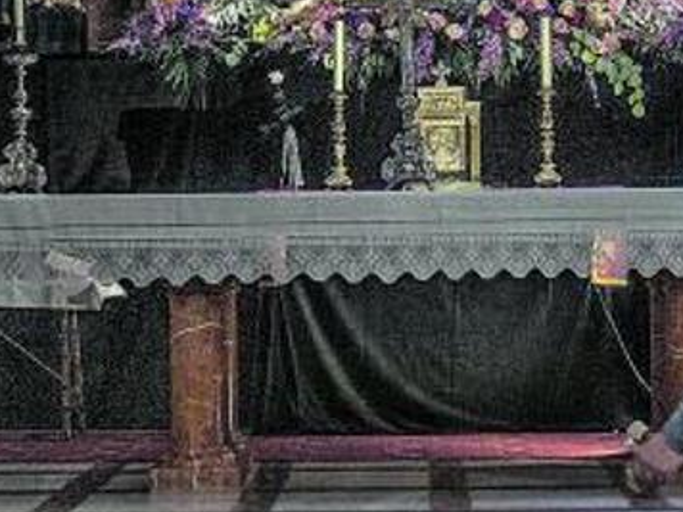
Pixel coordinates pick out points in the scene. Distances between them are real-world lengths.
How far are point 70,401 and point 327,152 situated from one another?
160 centimetres

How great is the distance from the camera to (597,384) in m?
10.0

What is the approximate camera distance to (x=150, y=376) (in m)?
10.3

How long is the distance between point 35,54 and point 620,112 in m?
2.64

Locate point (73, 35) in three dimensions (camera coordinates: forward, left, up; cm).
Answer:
(1095, 128, 106)

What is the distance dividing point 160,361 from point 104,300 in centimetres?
44

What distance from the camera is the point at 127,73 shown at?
1047 cm

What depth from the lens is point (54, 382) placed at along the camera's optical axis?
34.0 feet

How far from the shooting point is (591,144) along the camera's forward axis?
1033 cm

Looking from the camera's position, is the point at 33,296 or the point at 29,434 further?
the point at 29,434

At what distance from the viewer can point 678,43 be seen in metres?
10.2

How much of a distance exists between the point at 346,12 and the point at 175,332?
2502 mm

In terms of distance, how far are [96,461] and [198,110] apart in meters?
1.97

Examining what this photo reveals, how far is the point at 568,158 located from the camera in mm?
10340

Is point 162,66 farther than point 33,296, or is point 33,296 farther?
point 162,66

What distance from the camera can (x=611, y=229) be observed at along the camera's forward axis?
26.1 feet

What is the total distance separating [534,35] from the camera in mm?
10041

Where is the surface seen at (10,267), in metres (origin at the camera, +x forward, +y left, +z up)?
(8.07, 1.16, -0.04)

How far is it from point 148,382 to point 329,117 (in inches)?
57.0

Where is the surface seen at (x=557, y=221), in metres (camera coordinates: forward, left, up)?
(8.00, -0.76, 0.12)
